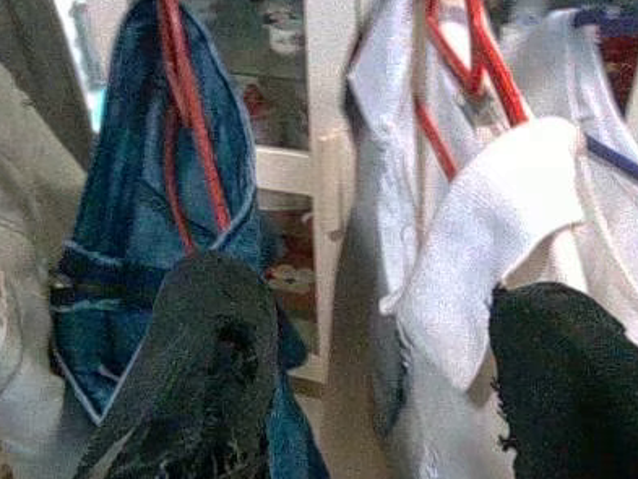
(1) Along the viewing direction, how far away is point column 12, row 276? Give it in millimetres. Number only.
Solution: 375
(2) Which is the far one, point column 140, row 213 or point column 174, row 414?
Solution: point column 140, row 213
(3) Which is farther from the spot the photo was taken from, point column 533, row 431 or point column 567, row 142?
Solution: point column 567, row 142
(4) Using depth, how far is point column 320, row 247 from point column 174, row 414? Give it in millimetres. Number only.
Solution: 919
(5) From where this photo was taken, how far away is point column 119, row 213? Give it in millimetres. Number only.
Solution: 408
